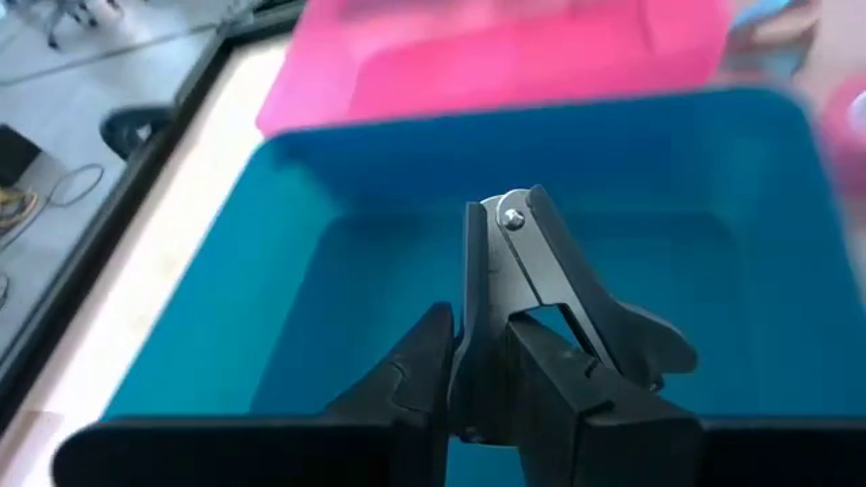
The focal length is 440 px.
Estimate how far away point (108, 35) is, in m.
3.35
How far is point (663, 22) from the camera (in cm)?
30.2
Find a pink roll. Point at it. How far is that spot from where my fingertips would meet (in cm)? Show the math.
Where the fingertips would meet: pixel (477, 324), depth ~ 11.0 cm
Pink roll: pixel (843, 121), depth ~ 19.6 cm
Ahead = object depth - fingertip depth = 19.6 - 11.0 = 8.6 cm
Right of the fingertips ~ 17.3 cm
Down from the fingertips ~ -7.6 cm
Total distance = sqrt(ahead**2 + right**2 + down**2) = sqrt(8.6**2 + 17.3**2 + (-7.6)**2) = 20.8 cm
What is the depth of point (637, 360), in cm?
10.1
